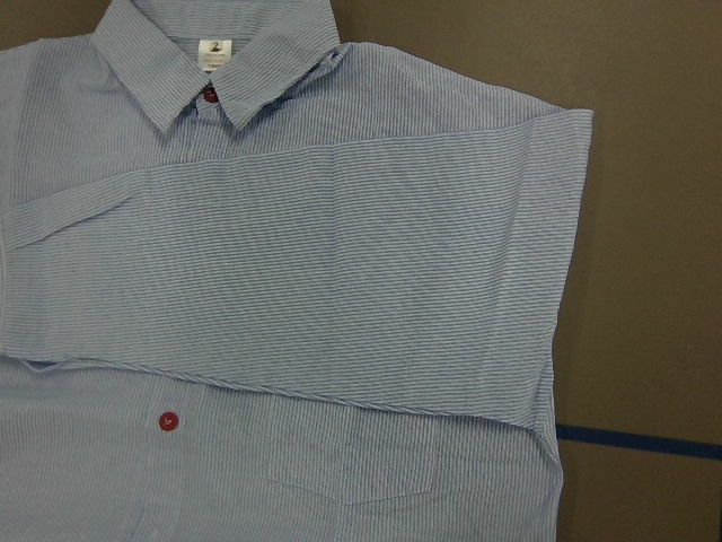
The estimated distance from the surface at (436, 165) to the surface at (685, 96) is 0.183 m.
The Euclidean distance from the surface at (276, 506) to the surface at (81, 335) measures 0.186 m.
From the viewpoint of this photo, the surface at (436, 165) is 0.375 m away.
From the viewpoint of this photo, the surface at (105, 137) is 0.400 m away.
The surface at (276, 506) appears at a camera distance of 0.354 m.
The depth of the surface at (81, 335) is 0.379 m.
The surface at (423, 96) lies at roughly 0.380 m from the camera.
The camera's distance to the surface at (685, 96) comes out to 0.369 m.
